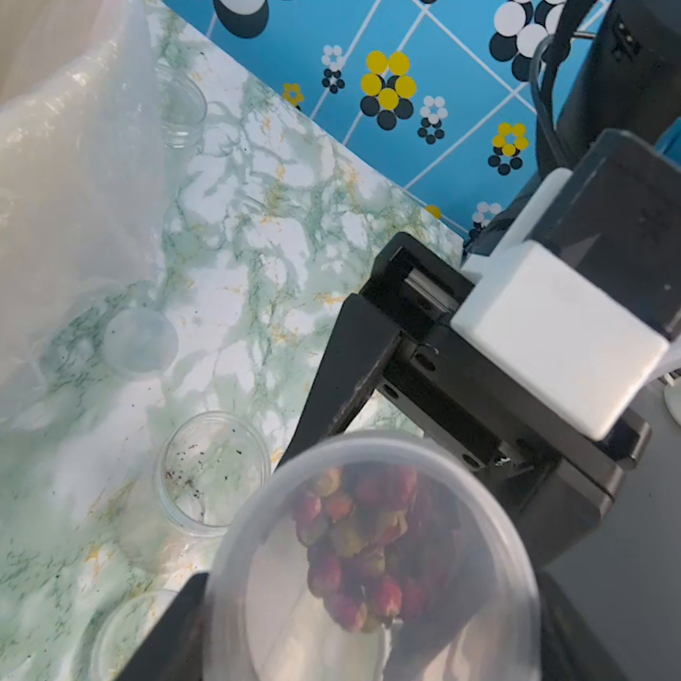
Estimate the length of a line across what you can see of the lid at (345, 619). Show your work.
Actual size ≈ 5.1 cm
Endpoints: (209, 619), (538, 619)
Size in the image = 538 - 209 = 329 px
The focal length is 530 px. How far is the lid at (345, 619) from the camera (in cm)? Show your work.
Depth = focal length · actual size / size in the image = 530 · 5.1 / 329 = 8.2 cm
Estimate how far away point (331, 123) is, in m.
0.785
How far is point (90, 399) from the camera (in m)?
0.398
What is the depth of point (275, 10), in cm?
70.1
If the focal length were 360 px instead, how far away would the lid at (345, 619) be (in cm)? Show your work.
Depth = focal length · actual size / size in the image = 360 · 5.1 / 329 = 5.6 cm
